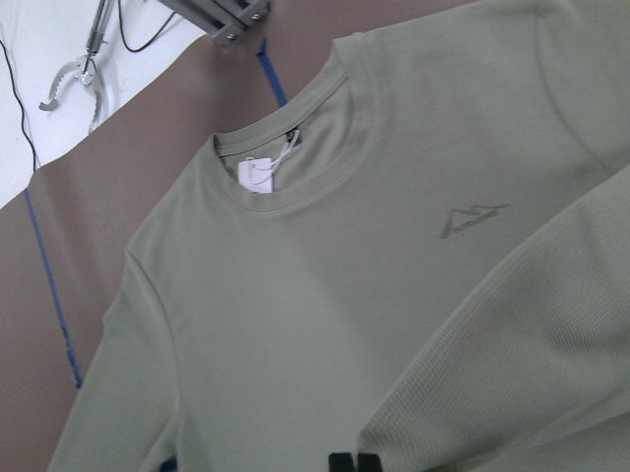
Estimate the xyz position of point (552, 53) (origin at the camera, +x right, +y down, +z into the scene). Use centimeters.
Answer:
(17.7, -13.5, 33.9)

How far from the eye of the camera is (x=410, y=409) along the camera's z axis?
184 millimetres

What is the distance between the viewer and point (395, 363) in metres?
0.383

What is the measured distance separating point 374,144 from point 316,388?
226 millimetres

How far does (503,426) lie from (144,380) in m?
0.422

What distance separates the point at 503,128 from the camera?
1.159ft

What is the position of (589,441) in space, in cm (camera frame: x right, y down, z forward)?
(19.3, 14.7, 32.1)

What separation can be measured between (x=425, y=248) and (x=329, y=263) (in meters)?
0.089

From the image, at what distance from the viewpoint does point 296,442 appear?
42.0 cm

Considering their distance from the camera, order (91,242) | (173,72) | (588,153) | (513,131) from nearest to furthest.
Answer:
1. (588,153)
2. (513,131)
3. (173,72)
4. (91,242)

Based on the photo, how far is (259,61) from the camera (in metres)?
0.457

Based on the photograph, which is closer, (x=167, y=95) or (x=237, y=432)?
(x=237, y=432)

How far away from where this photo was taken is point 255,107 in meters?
0.458

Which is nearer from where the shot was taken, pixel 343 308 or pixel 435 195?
pixel 435 195

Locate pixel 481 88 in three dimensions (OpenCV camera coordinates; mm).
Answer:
(132, -117, 362)

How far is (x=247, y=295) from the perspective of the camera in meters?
0.452

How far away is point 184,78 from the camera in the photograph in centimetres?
49.9

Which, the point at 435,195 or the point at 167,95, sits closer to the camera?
the point at 435,195

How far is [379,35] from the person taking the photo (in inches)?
15.84

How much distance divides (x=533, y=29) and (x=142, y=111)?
40.8cm

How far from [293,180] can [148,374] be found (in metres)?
0.277

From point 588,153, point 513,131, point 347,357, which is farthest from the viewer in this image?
point 347,357

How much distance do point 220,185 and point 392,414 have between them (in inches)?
13.47
